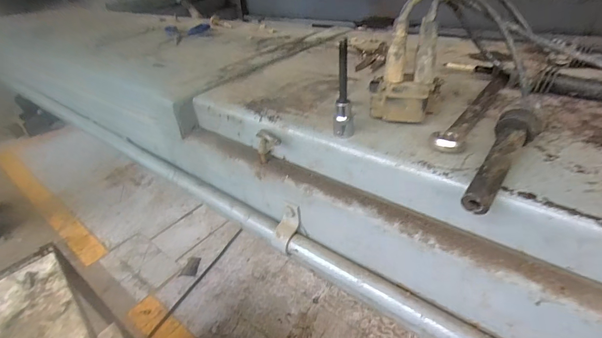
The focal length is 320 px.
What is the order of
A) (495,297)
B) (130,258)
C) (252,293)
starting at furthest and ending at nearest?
(130,258) > (252,293) > (495,297)

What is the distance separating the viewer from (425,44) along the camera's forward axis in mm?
319

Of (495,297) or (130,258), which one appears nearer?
(495,297)

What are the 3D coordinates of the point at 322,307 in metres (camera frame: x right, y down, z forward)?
(0.113, 0.734, 1.670)

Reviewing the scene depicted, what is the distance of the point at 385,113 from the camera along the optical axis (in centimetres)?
35.0

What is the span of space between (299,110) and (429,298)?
0.857ft

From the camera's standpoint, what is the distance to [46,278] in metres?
0.918

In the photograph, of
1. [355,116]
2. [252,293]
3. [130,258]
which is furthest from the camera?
[130,258]

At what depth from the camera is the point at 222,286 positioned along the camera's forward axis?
1831 mm

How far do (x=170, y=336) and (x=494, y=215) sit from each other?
5.868 feet

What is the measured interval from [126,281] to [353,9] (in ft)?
6.898

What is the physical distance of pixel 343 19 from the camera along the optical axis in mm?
1792

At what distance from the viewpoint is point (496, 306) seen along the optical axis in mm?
272

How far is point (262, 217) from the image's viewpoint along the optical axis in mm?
429

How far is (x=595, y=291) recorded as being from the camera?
23.4 centimetres

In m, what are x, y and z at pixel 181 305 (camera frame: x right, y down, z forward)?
(-0.672, 0.768, 1.780)

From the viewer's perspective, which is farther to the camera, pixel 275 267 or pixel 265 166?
pixel 275 267

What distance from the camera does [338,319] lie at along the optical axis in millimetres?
1610

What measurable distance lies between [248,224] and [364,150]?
0.200 m

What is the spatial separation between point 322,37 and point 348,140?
449 millimetres

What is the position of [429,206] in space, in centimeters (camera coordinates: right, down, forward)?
(12.1, 3.5, 29.8)

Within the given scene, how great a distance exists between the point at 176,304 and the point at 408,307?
178.9 cm

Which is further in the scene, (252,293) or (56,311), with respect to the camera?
(252,293)
